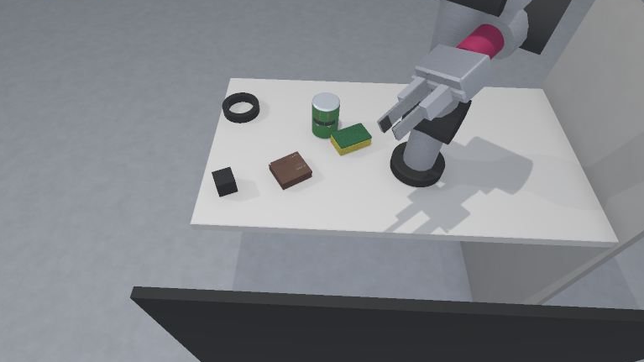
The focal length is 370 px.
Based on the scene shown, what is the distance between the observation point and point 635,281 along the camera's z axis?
1723mm

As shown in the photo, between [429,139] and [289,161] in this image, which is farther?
[289,161]

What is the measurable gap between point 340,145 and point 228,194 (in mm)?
315

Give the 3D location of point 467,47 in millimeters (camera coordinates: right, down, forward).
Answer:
(213, -196, 553)

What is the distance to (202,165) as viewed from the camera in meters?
2.056

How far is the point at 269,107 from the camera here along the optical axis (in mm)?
1113

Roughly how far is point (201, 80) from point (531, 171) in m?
2.146

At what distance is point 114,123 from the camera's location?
7.330 feet

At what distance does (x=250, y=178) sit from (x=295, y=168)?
0.119 meters

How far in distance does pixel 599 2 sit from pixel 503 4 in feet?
2.231

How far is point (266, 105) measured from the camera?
1119 mm

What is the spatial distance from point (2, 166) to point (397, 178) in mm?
2236

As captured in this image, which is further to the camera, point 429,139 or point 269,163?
point 269,163

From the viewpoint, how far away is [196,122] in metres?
2.263

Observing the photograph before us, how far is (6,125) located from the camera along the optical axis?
86.61 inches

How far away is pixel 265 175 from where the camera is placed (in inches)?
37.71

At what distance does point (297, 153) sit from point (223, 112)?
0.275 m

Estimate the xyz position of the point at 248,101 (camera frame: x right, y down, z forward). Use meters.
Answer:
(-0.222, -0.241, 1.116)

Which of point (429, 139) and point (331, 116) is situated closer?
point (429, 139)

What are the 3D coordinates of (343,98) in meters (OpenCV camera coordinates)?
(0.066, -0.253, 1.147)

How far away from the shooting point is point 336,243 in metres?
1.792
